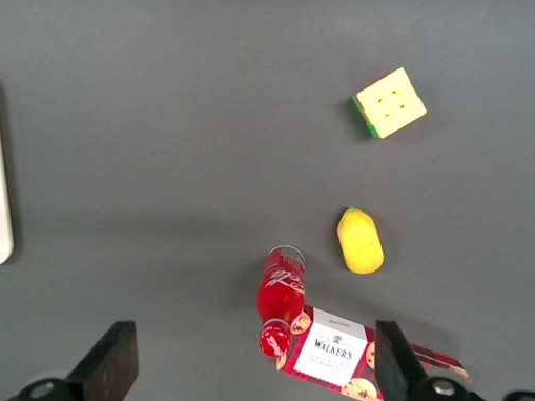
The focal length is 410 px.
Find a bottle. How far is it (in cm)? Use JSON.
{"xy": [280, 299], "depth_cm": 40.4}
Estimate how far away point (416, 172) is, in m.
0.507
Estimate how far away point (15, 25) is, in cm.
49.6
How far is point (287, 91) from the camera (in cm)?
49.6
